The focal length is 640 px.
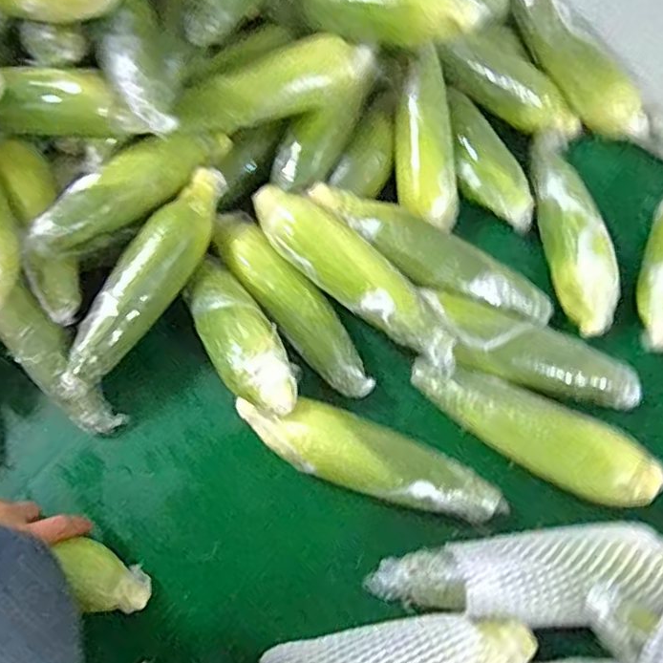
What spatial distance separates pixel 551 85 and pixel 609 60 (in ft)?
0.207

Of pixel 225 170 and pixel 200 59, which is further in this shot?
pixel 225 170

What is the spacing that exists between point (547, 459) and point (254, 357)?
28.5cm

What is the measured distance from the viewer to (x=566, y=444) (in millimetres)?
604

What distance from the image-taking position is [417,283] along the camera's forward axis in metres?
0.654

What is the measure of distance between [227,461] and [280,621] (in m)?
0.157

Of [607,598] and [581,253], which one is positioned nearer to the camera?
[607,598]

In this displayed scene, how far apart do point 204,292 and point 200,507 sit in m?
0.214

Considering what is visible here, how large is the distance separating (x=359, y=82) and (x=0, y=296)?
40.5 cm

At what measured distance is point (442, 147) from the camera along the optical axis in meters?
0.689

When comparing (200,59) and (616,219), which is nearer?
(200,59)

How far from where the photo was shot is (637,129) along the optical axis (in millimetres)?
767

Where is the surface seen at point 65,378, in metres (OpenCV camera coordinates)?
(-0.256, 0.045, 0.600)

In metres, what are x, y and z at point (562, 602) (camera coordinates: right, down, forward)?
(0.192, 0.226, 0.554)

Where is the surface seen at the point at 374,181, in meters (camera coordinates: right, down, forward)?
(0.048, -0.168, 0.708)

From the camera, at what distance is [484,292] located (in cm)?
65.4

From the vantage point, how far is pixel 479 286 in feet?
2.147

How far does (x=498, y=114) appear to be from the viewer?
72.7cm

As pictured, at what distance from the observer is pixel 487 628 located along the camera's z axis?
21.91 inches

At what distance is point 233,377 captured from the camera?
0.580m

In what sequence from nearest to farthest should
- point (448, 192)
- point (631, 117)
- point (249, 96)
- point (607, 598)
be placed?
point (607, 598), point (249, 96), point (448, 192), point (631, 117)

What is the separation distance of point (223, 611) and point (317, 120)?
498 mm

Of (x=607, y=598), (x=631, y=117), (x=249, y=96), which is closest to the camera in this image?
(x=607, y=598)
